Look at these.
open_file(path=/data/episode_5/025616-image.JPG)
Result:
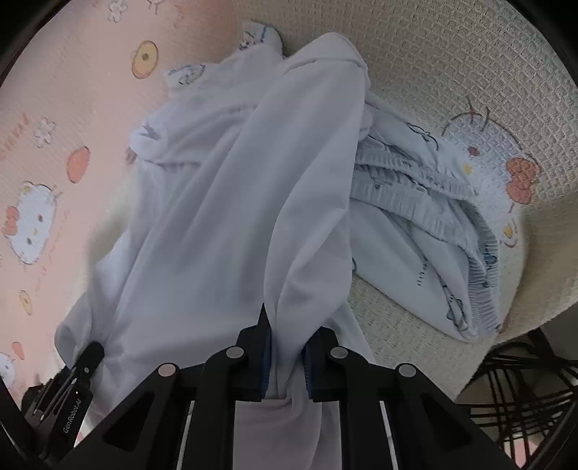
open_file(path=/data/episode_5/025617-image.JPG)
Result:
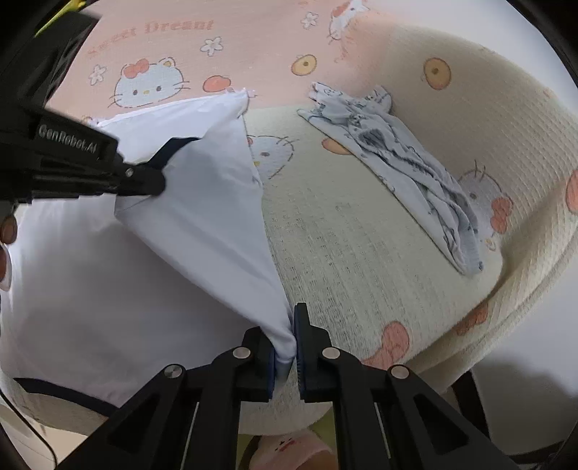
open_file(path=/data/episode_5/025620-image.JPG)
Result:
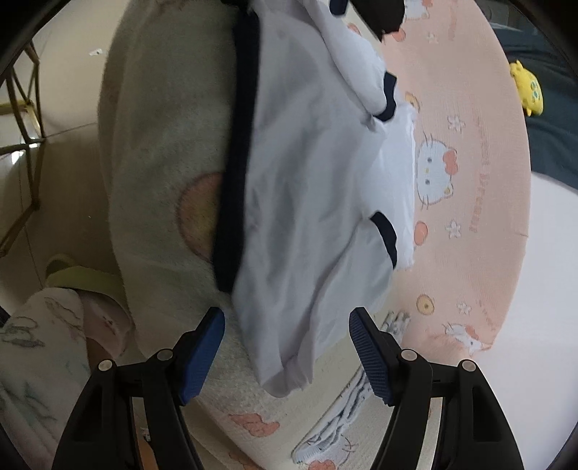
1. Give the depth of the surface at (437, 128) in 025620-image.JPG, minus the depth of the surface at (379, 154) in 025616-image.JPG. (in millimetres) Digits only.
348
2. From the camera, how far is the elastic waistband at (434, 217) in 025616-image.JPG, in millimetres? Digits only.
113
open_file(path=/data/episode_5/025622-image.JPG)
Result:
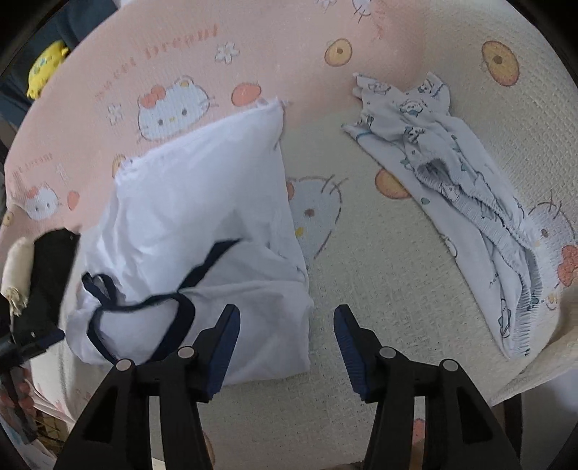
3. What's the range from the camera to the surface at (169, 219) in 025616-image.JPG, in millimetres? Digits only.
139
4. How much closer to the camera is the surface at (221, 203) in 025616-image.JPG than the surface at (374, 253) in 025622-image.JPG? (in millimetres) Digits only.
74
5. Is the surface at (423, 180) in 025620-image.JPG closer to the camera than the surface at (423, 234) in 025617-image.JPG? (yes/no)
no
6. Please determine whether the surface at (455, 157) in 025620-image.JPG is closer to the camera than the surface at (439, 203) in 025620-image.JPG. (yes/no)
yes
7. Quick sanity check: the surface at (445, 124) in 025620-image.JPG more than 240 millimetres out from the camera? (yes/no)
yes
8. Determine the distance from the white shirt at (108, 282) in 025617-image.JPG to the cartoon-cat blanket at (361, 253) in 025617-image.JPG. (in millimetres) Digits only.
206
